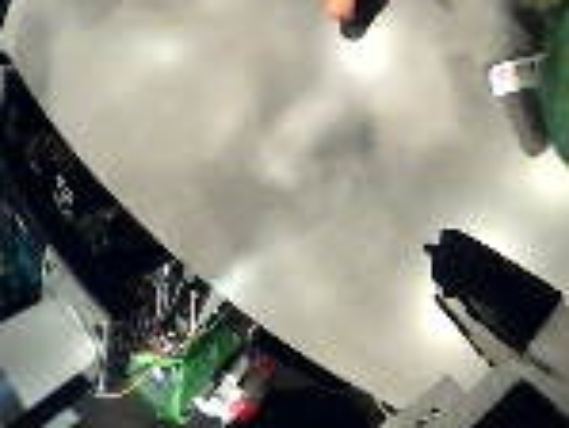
<question>the depth at pixel (276, 368)?
A) 2190 mm
B) 1179 mm</question>
<answer>B) 1179 mm</answer>
<question>pixel (559, 108) or pixel (486, 135) nearer to camera
A) pixel (486, 135)
B) pixel (559, 108)</question>
<answer>B) pixel (559, 108)</answer>
<question>So how far away from us is pixel (322, 47) in this picture?
A) 604 mm
B) 334 mm
C) 185 mm
D) 102 mm</question>
<answer>C) 185 mm</answer>
<question>distance from camera to pixel (395, 17)?
A) 237 mm
B) 159 mm</question>
<answer>B) 159 mm</answer>
<question>Tell me the distance from the camera to pixel (444, 55).
A) 18 mm
B) 75 mm
C) 154 mm
D) 36 mm</question>
<answer>C) 154 mm</answer>
